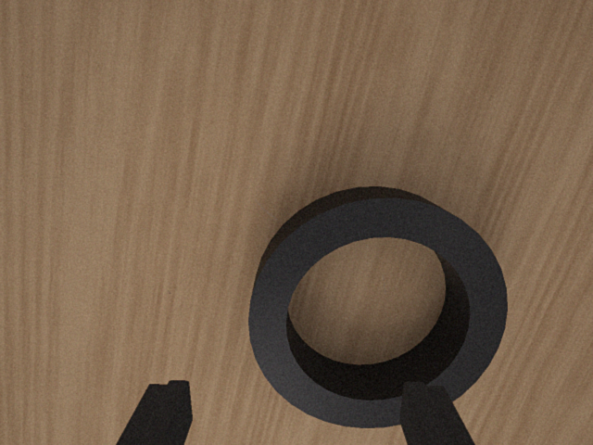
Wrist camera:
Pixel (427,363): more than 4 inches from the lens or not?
Yes
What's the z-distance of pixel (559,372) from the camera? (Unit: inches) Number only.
7
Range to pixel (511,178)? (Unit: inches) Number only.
6
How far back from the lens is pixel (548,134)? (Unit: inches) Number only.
6
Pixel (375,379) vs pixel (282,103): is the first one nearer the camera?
No
